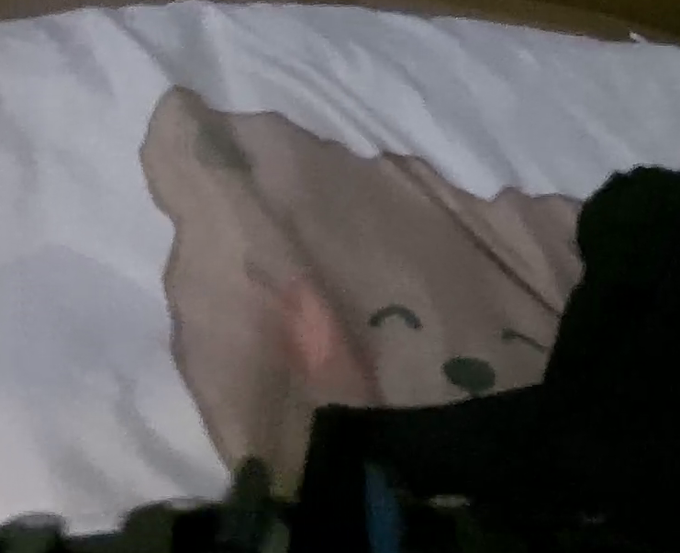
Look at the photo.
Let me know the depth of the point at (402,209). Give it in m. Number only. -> 0.23
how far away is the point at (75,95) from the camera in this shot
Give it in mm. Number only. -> 241
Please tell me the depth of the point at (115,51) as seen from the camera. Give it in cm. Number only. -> 26
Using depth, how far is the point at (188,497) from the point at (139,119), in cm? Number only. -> 14
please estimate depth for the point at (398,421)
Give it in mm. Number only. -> 166
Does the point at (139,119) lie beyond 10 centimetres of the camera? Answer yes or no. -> Yes
